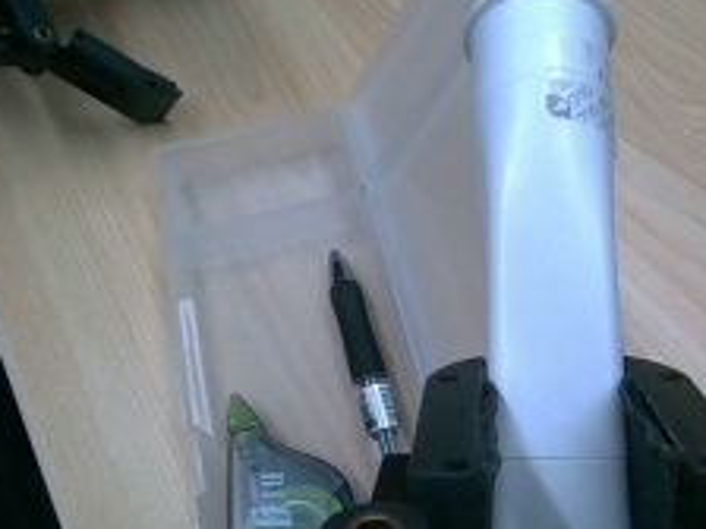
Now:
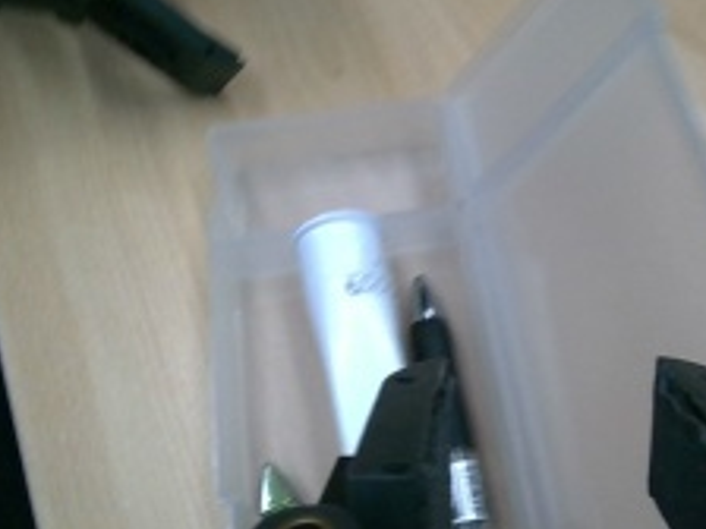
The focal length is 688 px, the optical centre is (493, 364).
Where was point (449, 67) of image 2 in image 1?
[351, 82]
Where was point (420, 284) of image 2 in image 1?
[334, 257]
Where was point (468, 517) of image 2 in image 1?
[382, 425]
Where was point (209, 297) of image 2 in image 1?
[167, 285]
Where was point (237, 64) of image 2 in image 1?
[176, 94]
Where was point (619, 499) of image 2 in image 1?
hidden
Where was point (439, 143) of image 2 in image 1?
[347, 144]
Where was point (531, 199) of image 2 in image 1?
[425, 182]
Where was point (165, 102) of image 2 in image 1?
[115, 132]
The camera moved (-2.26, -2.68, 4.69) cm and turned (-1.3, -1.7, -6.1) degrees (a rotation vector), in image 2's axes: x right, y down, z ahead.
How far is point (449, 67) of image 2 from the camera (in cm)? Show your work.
Same point in image 1: (351, 82)
Lens distortion: small
Corrected for the turn = (351, 82) rotated by (1.3, 1.7, 6.1) degrees = (403, 53)
Parallax in x = 403 - 449 = -46 px
Pixels from centre = 403 - 493 = -90 px
Depth = (focal length * move right - pixels from centre * move ahead) / parallax = (688 * (-2.26) - (-90) * 4.69) / (-46) = (-1554.88 - (-422.1)) / (-46) = -1132.78 / (-46) = 24.6 cm
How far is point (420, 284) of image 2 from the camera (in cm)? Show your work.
Same point in image 1: (334, 257)
Lens distortion: small
Corrected for the turn = (334, 257) rotated by (1.3, 1.7, 6.1) degrees = (368, 226)
Parallax in y = 226 - 284 = -58 px
Pixels from centre = 226 - 364 = -138 px
Depth = (focal length * move down - pixels from centre * move ahead) / parallax = (688 * (-2.68) - (-138) * 4.69) / (-58) = (-1843.84 - (-647.22)) / (-58) = -1196.62 / (-58) = 20.6 cm
